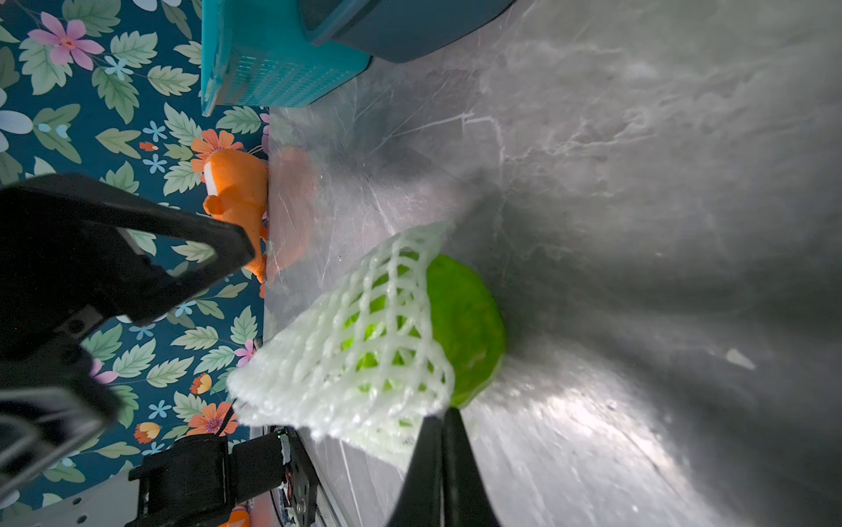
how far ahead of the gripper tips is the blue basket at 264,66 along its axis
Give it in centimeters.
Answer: 19.6 centimeters
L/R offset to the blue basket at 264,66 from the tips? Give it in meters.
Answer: Left 0.132 meters
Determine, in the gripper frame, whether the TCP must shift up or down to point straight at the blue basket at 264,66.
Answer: Up
